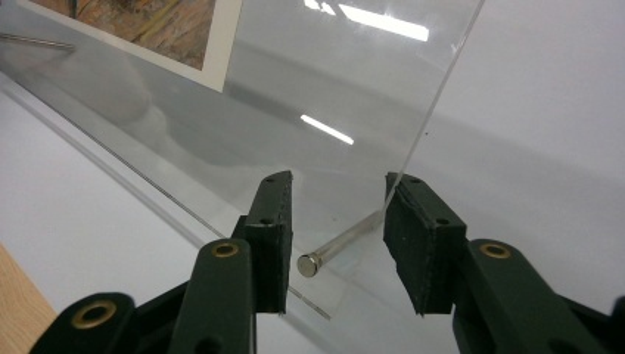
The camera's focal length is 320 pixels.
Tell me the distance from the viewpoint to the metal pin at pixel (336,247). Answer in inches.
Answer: 5.9 inches
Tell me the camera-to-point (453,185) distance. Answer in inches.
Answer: 6.7 inches
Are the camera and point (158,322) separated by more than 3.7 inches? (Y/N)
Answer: N
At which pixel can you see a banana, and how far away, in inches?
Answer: not found
